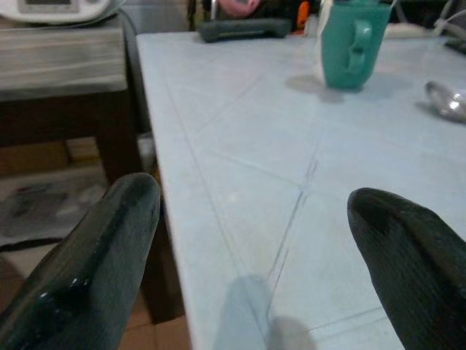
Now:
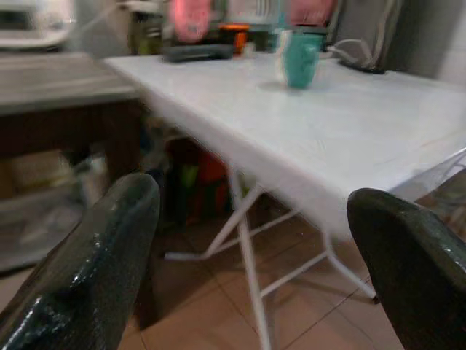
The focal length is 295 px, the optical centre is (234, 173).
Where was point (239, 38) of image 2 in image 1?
[301, 9]
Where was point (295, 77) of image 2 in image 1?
[334, 74]
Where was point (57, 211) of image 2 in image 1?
[94, 188]
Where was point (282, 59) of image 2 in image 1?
[319, 44]
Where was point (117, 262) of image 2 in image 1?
on the gripper
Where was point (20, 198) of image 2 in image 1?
[65, 171]
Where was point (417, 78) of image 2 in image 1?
out of view
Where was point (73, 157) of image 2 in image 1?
hidden
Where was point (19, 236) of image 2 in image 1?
[56, 209]
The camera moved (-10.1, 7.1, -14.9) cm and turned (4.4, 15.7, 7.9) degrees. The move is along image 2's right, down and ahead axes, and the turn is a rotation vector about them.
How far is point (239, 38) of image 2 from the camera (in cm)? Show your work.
Match in image 1: (301, 9)
Lens distortion: small
With the camera's turn undone = (301, 9) rotated by (-4.4, -15.7, -7.9) degrees = (198, 38)
Parallax in x = 198 − 239 = -41 px
Pixels from centre = 198 − 234 = -36 px
Depth = (focal length × move right − pixels from centre × move ahead) / parallax = (295 × (-10.1) − (-36) × (-14.9)) / (-41) = (-2979.5 − 536.4) / (-41) = -3515.9 / (-41) = 85.8 cm
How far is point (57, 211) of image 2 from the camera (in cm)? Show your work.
Match in image 1: (94, 188)
Lens distortion: small
With the camera's turn undone = (94, 188) rotated by (-4.4, -15.7, -7.9) degrees = (-19, 246)
Parallax in x = -19 − 57 = -76 px
Pixels from centre = -19 − 234 = -253 px
Depth = (focal length × move right − pixels from centre × move ahead) / parallax = (295 × (-10.1) − (-253) × (-14.9)) / (-76) = (-2979.5 − 3769.7) / (-76) = -6749.2 / (-76) = 88.8 cm
